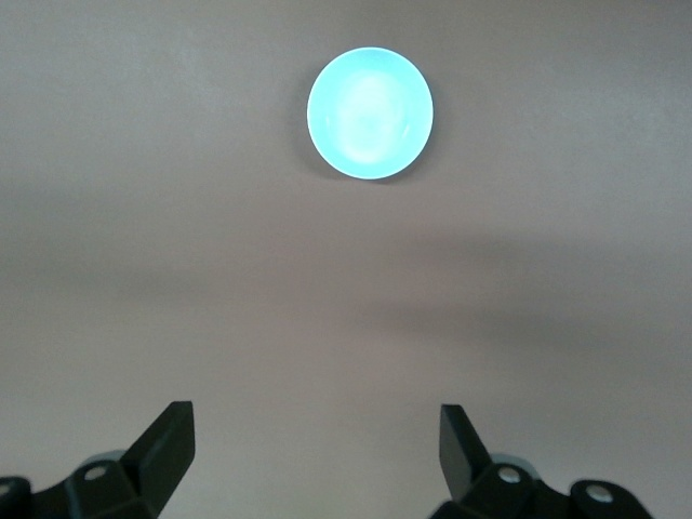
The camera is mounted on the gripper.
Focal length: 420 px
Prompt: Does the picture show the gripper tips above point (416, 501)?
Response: Yes.

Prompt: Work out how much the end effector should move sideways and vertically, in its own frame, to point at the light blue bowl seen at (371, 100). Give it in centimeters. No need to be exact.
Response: Shift 4 centimeters to the right and 19 centimeters up.

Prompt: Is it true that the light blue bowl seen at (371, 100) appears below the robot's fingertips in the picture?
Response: No.

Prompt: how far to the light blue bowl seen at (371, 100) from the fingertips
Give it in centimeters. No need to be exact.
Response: The light blue bowl is 35 centimeters away.

